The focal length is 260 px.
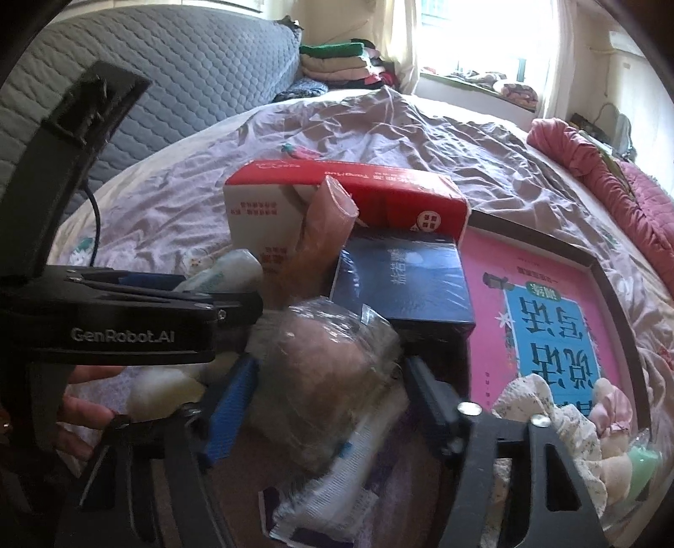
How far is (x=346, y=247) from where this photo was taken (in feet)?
0.50

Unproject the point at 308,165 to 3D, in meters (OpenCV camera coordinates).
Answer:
(-0.019, -0.098, 0.189)

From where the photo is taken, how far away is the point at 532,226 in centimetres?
27.2

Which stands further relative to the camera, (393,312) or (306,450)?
(393,312)

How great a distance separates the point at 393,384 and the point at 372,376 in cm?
1.8

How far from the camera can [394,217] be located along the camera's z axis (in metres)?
0.17

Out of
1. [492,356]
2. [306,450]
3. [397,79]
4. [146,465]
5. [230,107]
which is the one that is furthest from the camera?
[397,79]

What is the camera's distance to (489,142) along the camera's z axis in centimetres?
53.3

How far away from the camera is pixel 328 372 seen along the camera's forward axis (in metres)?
0.10

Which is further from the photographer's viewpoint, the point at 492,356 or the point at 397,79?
the point at 397,79

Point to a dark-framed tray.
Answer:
(598, 272)

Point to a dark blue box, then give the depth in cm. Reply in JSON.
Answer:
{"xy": [404, 281], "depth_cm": 13.2}

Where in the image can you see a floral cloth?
(560, 425)

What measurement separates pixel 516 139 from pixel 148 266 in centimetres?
102.5

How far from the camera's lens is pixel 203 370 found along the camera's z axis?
12.9 centimetres

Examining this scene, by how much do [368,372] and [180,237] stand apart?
0.24 m

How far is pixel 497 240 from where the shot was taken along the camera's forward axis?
0.774 ft

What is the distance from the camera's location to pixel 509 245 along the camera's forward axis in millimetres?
234

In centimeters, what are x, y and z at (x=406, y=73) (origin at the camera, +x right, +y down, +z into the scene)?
(68.2, -197.0, 169.7)

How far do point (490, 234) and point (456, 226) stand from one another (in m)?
0.12
